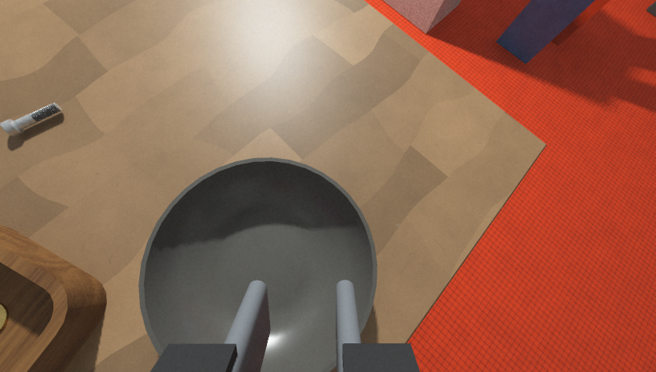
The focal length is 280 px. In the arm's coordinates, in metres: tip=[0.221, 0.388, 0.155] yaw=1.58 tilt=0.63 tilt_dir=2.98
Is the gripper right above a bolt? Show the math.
Bolt: pixel (29, 119)
Going straight down, the gripper lands at: (298, 291)
Error right in the image ~ -0.219 m
Error up in the image ~ 0.131 m
Image right, in the arm's axes = (cos(yaw), sin(yaw)) = (cos(1.58), sin(1.58)) = (-0.009, 1.000)
Image up, in the arm's axes = (-sin(yaw), cos(yaw)) = (-1.000, -0.009)
Move = error right * image right + error up * image up = -0.219 * (-0.009, 1.000) + 0.131 * (-1.000, -0.009) = (-0.129, -0.220) m
Goal = tip + move = (0.221, 0.388) + (-0.129, -0.220) = (0.092, 0.168) m
Length of the move = sqrt((-0.129)**2 + (-0.220)**2) = 0.255 m
Lined up (within 0.02 m)? 0.255 >= 0.02, so no
